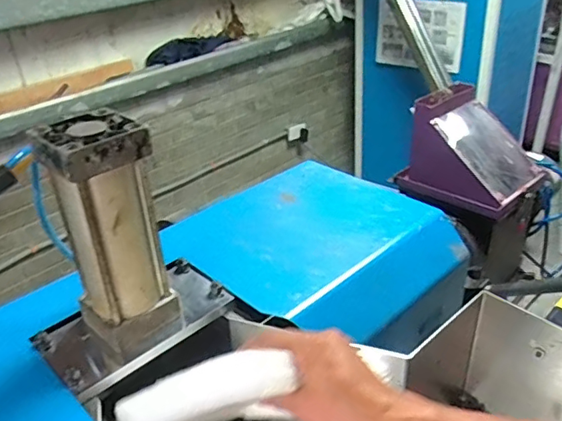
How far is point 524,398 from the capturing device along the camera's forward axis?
0.73 m

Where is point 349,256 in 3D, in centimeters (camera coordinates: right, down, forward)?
(10.1, 6.8, 77.3)

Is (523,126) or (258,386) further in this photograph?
(523,126)

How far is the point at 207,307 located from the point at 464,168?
0.74 metres

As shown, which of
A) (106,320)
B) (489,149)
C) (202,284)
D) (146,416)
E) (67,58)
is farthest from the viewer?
(67,58)

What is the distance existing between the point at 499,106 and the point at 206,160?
4.857ft

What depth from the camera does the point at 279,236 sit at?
82.1cm

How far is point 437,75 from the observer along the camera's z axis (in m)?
2.29

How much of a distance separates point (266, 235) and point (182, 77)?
4.786ft

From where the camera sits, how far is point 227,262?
761mm

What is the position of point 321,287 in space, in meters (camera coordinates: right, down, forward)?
(0.056, 0.105, 0.715)

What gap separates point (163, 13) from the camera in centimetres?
213.4

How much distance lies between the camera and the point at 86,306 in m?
0.65

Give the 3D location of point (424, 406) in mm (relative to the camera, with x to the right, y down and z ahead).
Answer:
(125, 170, 456)

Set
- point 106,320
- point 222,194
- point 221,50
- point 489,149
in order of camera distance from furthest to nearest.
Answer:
1. point 222,194
2. point 221,50
3. point 489,149
4. point 106,320

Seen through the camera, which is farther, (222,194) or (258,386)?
(222,194)

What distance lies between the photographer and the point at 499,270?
1.61 metres

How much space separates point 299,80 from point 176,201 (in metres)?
0.91

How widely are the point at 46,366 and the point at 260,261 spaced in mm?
305

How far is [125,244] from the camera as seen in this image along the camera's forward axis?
58.8 centimetres

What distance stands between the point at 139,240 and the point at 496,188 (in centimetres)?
87.6

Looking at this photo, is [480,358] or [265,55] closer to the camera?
[480,358]

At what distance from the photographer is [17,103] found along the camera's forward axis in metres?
1.90
